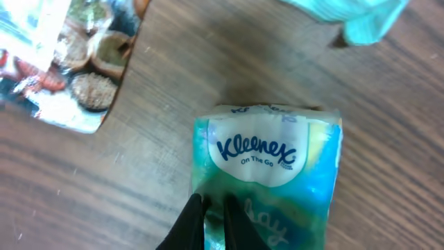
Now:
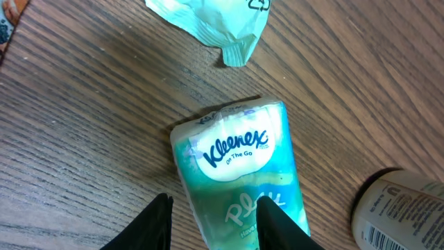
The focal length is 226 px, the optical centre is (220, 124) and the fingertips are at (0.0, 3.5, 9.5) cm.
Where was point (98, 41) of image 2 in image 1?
[206, 26]
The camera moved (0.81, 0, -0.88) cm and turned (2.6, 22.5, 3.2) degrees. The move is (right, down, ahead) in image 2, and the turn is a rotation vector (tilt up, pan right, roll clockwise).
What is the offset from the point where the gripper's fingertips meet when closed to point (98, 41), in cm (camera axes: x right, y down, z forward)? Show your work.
Same point in image 1: (206, 26)
Lens distortion: small, but the point shifts too little to triangulate reliably
Depth ~ 9.4 cm
Right of the camera = (x - centre x) * depth / focal length = (98 - 220) * 9.4 / 226 = -5.1 cm
Down from the camera = (y - centre y) * depth / focal length = (41 - 124) * 9.4 / 226 = -3.5 cm
From the fingertips = (right, down, depth) - fingertips = (-5.1, -3.5, 9.4) - (0.0, 3.5, 9.5) = (-5.1, -7.0, -0.1) cm
Between the fingers? no
